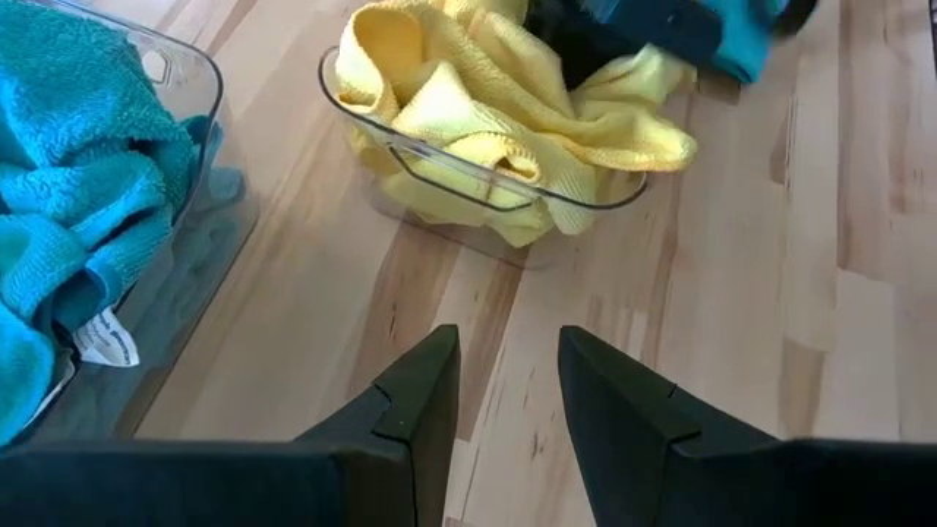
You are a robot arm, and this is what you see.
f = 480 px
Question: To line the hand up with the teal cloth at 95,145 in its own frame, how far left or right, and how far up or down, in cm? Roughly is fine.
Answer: left by 16, then up by 4

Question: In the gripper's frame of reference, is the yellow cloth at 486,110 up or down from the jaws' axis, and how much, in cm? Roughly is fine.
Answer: up by 5

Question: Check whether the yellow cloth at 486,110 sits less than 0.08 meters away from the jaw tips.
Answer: no

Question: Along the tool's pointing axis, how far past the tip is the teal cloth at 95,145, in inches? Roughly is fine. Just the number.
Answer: 4

